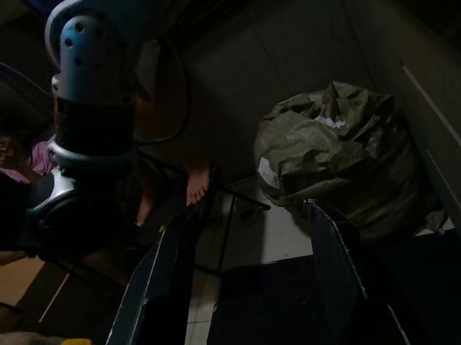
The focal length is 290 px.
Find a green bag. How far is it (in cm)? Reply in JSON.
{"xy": [346, 164], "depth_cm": 80.1}
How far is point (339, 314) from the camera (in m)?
0.075
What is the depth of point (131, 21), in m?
0.210
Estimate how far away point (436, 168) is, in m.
0.715
